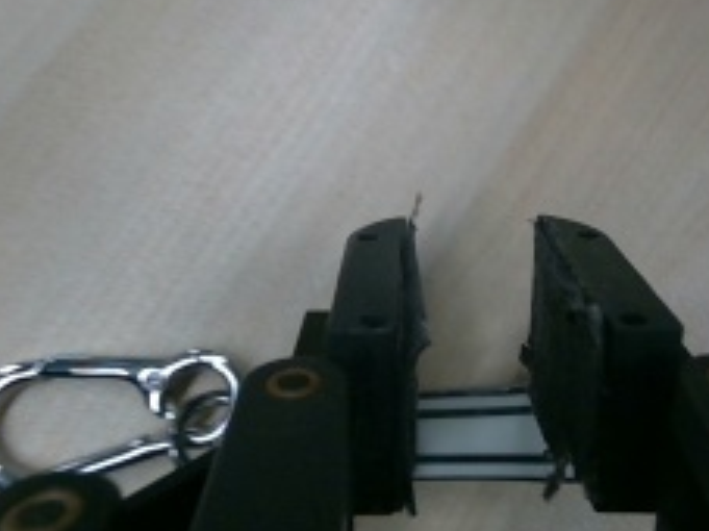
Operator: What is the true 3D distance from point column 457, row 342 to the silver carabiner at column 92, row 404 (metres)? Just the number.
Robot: 0.064
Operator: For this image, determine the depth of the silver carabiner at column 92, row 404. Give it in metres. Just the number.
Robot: 0.122
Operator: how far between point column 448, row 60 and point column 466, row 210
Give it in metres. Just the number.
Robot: 0.031
